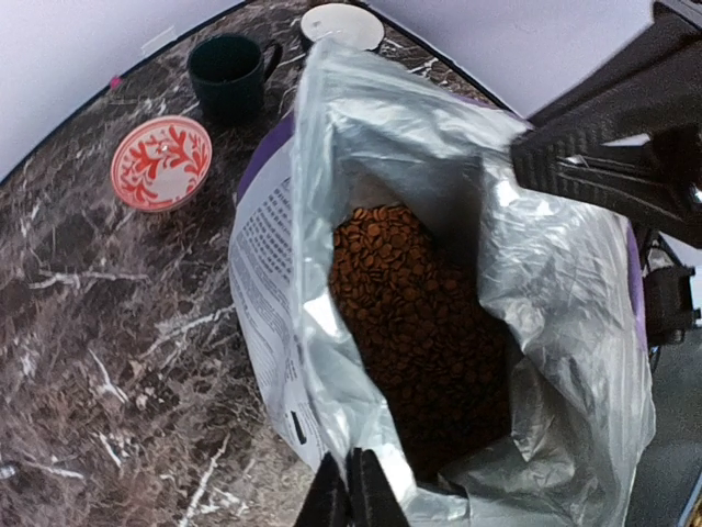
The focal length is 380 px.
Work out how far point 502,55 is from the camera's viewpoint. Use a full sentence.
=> The range from the camera to point 502,55 is 50.6 cm.
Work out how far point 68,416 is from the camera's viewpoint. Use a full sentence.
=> The range from the camera to point 68,416 is 31.5 cm.
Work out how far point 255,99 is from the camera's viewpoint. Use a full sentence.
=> The range from the camera to point 255,99 is 41.2 cm.
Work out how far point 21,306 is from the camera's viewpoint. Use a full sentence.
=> The range from the camera to point 21,306 is 33.7 cm.
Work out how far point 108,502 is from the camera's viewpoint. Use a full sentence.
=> The range from the camera to point 108,502 is 29.5 cm.
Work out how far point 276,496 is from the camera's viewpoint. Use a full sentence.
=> The range from the camera to point 276,496 is 32.6 cm.
